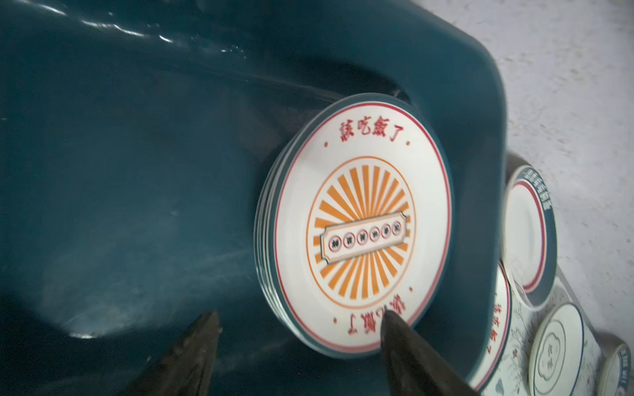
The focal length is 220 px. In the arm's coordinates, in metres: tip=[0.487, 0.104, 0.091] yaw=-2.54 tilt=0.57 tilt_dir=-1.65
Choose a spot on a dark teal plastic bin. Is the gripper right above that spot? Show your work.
Dark teal plastic bin: at (157, 99)
Where the gripper would land: (269, 283)
Offset right in the image ≈ -0.062 m
Offset up in the image ≈ 0.108 m
Image right, in the arm's axes = (cos(yaw), sin(yaw)) = (cos(-2.54), sin(-2.54)) = (-0.824, -0.566)
Image up, in the arm's axes = (-sin(yaw), cos(yaw)) = (0.566, -0.824)
Move = offset right × image right + offset up × image up = -0.062 × (-0.824, -0.566) + 0.108 × (0.566, -0.824) = (0.112, -0.054) m
Goal = tip + move = (0.487, 0.104) + (0.112, -0.054) = (0.599, 0.050) m
Length of the move = √(0.112² + (-0.054)²) = 0.124 m
Lined up (within 0.02 m)? 0.124 ≥ 0.02, so no
